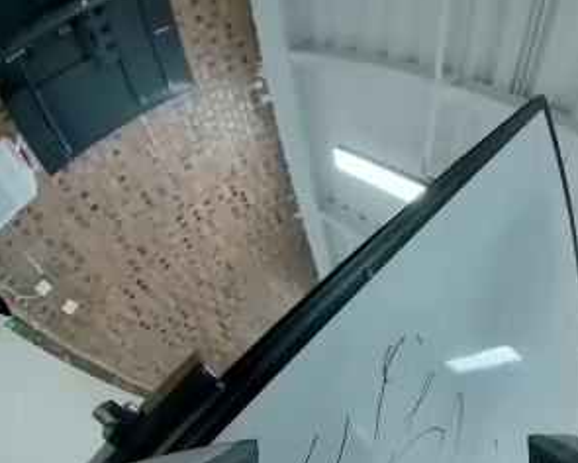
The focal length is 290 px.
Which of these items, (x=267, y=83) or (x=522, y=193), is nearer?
(x=522, y=193)

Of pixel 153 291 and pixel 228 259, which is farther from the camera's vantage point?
pixel 228 259

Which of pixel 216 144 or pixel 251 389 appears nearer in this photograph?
pixel 251 389

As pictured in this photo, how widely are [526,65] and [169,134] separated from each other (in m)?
2.193

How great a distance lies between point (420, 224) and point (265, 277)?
3113 millimetres

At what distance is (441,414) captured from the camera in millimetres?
226

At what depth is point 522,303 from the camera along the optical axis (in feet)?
0.985

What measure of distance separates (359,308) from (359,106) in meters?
2.378

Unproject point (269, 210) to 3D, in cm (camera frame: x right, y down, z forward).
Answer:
(-18.7, -19.6, 297.5)

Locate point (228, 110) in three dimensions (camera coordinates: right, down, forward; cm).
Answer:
(-47.3, -88.9, 229.8)

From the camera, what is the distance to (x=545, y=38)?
101.0 centimetres

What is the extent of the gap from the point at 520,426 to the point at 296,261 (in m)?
3.235

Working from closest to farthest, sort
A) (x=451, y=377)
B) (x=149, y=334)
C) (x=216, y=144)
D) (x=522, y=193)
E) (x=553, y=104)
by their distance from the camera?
(x=451, y=377)
(x=522, y=193)
(x=553, y=104)
(x=216, y=144)
(x=149, y=334)

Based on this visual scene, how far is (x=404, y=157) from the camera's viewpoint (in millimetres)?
2195

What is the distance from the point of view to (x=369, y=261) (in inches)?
8.06

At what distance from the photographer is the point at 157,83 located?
50.30 inches

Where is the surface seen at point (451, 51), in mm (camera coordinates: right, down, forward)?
(858, -1118, 1495)

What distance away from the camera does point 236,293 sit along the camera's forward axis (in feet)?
10.140

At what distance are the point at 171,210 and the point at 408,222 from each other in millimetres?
2342

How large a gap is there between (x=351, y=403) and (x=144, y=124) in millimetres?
2199

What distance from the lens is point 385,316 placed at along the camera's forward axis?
20.6 cm

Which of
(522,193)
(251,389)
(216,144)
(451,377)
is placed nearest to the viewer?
(251,389)

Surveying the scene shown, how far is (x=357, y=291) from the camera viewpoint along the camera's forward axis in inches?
7.80
